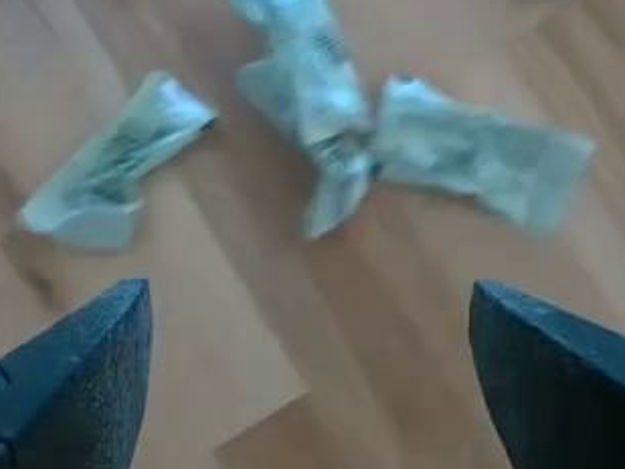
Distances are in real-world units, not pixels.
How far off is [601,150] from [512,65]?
0.04 metres

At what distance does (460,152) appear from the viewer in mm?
196

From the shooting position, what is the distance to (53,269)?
192 millimetres

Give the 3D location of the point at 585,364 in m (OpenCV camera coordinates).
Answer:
(0.031, 0.015, 0.079)

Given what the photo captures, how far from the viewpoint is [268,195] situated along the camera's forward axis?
19.6 cm

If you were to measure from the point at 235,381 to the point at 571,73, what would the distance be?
136mm

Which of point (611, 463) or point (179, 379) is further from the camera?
point (179, 379)

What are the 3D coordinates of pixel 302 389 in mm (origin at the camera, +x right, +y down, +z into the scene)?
(-3, 44, 191)

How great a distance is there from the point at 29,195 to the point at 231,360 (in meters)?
0.08

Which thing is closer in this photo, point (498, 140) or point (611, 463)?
point (611, 463)

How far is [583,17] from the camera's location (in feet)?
0.67

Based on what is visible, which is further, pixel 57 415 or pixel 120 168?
pixel 120 168

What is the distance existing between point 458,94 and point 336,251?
61mm

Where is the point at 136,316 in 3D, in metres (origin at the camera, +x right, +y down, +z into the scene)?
(-0.025, 0.012, 0.094)

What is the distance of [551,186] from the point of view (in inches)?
7.77

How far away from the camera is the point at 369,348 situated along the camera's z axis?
0.633 feet

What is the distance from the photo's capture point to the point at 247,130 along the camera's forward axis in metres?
0.20

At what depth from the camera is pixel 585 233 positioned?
0.649 feet

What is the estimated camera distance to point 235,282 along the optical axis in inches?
7.62

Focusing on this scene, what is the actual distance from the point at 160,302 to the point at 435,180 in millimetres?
89

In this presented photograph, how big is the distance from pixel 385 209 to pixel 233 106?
5.6cm
